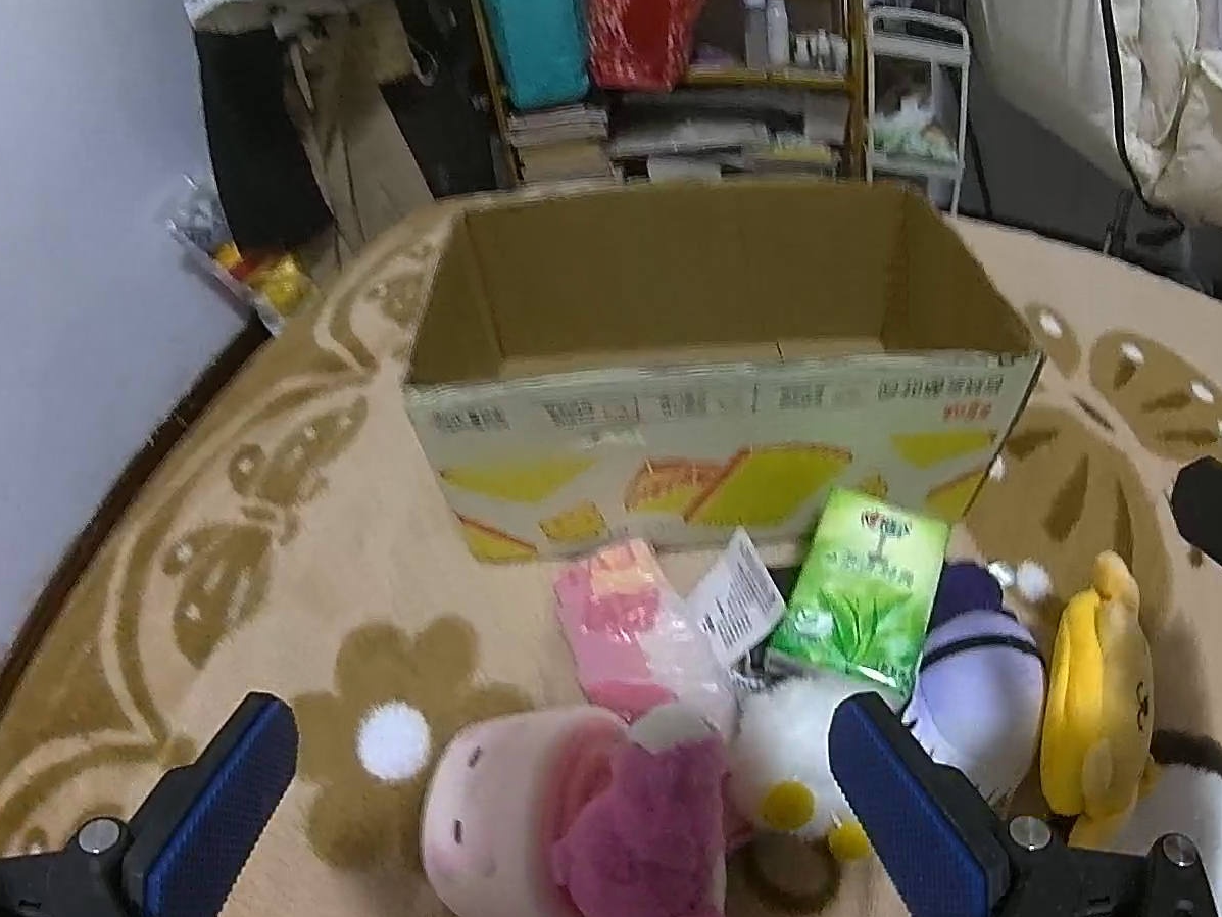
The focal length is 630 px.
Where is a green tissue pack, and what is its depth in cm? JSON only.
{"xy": [865, 596], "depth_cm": 20.3}
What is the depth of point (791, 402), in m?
0.21
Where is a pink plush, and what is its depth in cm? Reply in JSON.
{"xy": [492, 811], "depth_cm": 17.3}
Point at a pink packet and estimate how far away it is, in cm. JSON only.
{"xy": [625, 637], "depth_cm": 24.4}
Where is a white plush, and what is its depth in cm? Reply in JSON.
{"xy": [788, 739], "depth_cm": 18.2}
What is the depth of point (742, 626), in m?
0.24
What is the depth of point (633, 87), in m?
0.91
